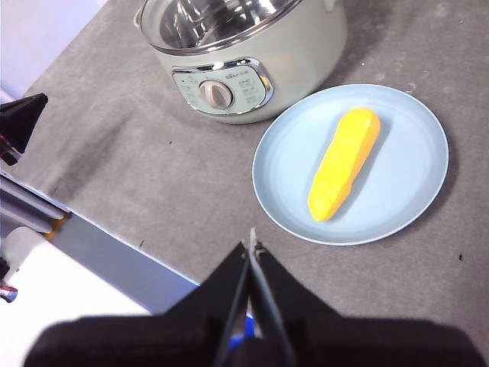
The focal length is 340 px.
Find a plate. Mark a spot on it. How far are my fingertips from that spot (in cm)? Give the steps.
Where the fingertips would meet: pixel (250, 248), depth ≈ 13.4 cm
Plate: pixel (412, 192), depth ≈ 34.0 cm
Forward = object depth - fingertip depth = 34.0 - 13.4 = 20.6 cm
Right of the fingertips ≈ 15.9 cm
Down from the fingertips ≈ -1.6 cm
Total distance = √(forward² + right² + down²) = √(20.6² + 15.9² + (-1.6)²) = 26.1 cm
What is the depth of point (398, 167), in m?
0.359
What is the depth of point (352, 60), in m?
0.465
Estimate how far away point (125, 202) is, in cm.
48.1
